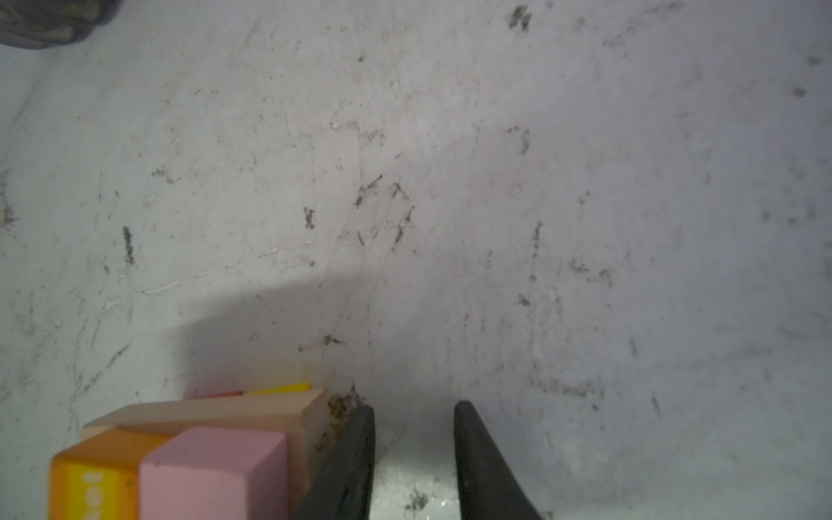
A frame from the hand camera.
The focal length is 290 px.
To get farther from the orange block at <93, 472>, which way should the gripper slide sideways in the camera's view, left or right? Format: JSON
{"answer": "right"}
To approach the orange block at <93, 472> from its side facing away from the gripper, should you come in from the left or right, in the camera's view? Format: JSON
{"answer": "left"}
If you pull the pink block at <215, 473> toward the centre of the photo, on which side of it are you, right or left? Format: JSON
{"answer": "right"}
